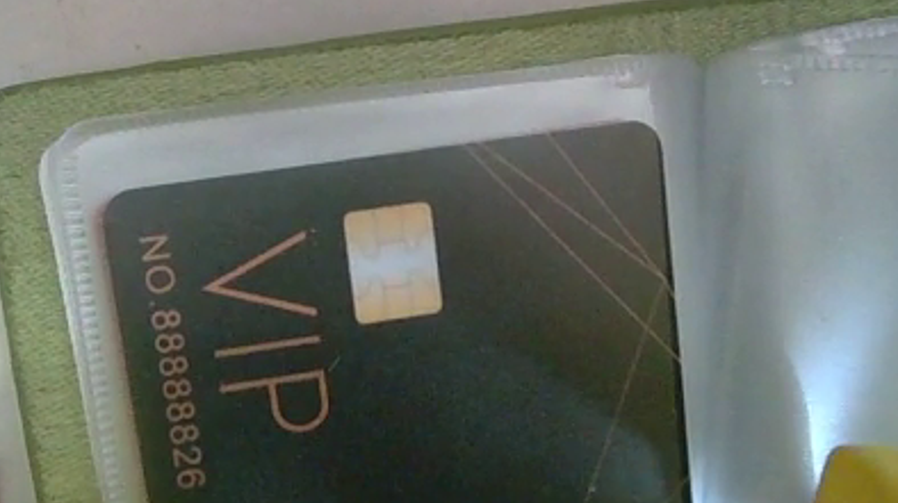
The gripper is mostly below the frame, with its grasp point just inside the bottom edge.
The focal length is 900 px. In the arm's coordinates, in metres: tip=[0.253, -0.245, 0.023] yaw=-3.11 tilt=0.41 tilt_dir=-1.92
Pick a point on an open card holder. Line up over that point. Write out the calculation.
Open card holder: pixel (53, 367)
Going straight down, the gripper lands at: (399, 495)
Error right in the image ≈ -0.036 m
Error up in the image ≈ 0.013 m
Image right, in the arm's axes = (cos(yaw), sin(yaw)) = (cos(-3.11), sin(-3.11)) = (-1.000, -0.032)
Image up, in the arm's axes = (-sin(yaw), cos(yaw)) = (0.032, -1.000)
Move = error right · image right + error up · image up = -0.036 · (-1.000, -0.032) + 0.013 · (0.032, -1.000) = (0.036, -0.012) m
Goal = tip + move = (0.253, -0.245) + (0.036, -0.012) = (0.289, -0.257) m
Length of the move = √(0.036² + (-0.012)²) = 0.038 m
Lined up already (within 0.02 m)? 0.038 ≥ 0.02, so no
